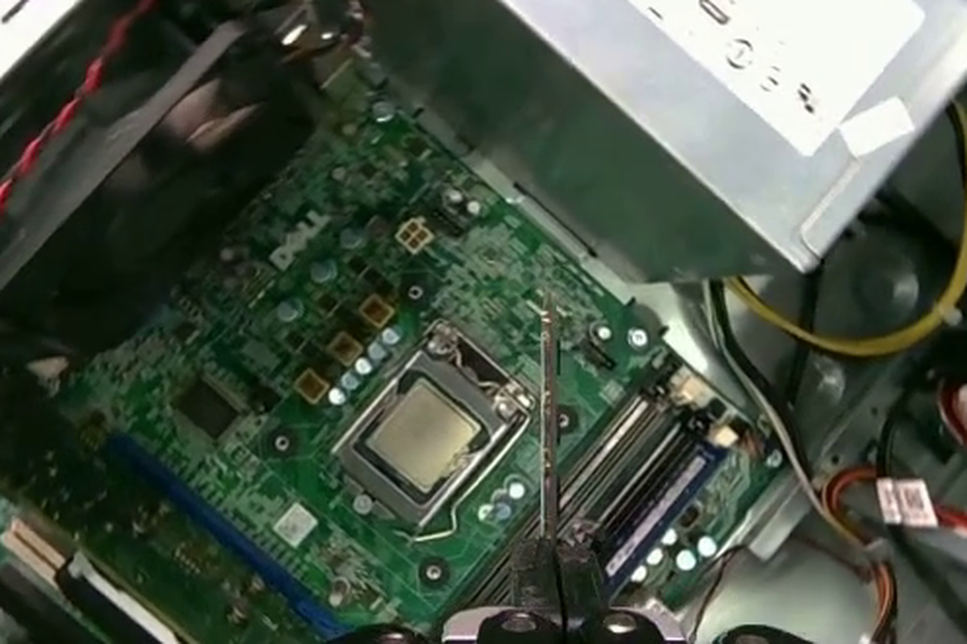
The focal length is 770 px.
the CPU socket width, estimated	67mm
the silver power supply box vs the CPU socket nearer	The silver power supply box
est. distance the CPU socket at [446, 419] to the silver power supply box at [693, 20]	177mm
